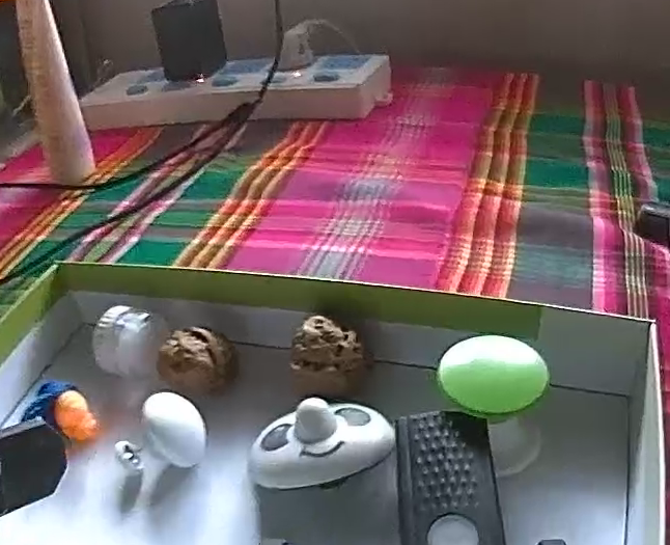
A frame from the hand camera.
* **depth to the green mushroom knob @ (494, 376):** 7.0 inches
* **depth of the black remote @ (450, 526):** 5.9 inches
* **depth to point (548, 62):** 20.4 inches
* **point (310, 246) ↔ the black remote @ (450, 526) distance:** 7.0 inches
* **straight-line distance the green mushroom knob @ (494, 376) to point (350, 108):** 11.5 inches
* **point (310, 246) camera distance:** 12.0 inches
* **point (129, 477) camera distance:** 8.0 inches
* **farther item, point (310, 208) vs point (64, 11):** Point (64, 11)
